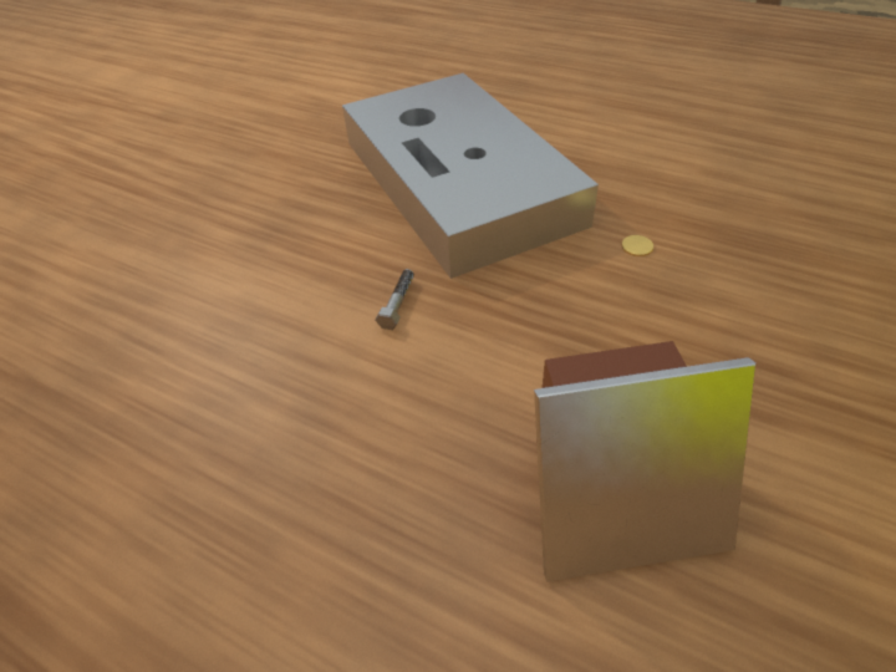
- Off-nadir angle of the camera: 43 deg
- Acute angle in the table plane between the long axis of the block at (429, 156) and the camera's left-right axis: 64 deg
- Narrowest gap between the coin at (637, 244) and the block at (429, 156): 1 in
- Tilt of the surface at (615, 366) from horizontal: 0 deg
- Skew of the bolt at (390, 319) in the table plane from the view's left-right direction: 75 deg
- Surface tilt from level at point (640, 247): 1 deg
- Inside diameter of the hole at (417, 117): 1 in
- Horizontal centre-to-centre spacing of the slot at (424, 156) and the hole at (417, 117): 2 in
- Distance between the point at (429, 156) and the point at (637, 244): 6 in
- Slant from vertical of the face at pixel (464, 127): 90 deg
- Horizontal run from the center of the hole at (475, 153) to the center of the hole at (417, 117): 3 in
